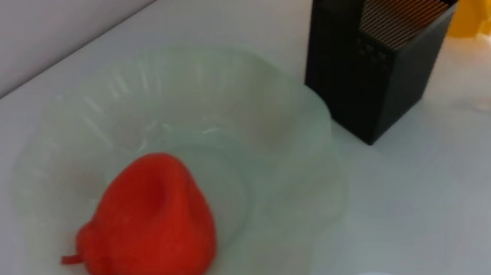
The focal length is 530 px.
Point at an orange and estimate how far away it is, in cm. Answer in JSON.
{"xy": [146, 230], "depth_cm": 30.7}
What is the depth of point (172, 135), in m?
0.424
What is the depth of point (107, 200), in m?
0.329
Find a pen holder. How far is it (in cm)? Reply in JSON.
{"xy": [378, 62], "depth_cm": 35.1}
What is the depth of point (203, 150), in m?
0.416
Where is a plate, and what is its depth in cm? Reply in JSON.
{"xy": [303, 143], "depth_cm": 37.8}
